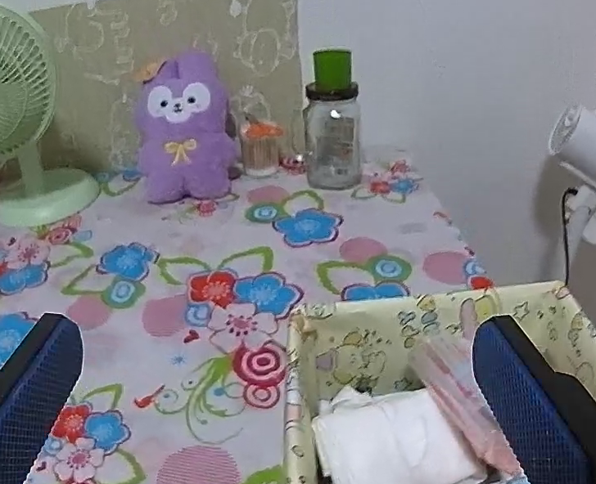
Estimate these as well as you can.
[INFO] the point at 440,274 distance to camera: 20.2 inches.
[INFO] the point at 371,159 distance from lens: 31.0 inches.
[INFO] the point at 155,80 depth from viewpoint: 27.0 inches.
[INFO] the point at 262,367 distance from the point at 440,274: 8.5 inches.
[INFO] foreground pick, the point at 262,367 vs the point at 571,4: The point at 262,367.
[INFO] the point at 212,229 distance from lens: 24.4 inches.
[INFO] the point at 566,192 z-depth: 28.9 inches.
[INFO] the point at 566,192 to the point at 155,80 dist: 26.2 inches.
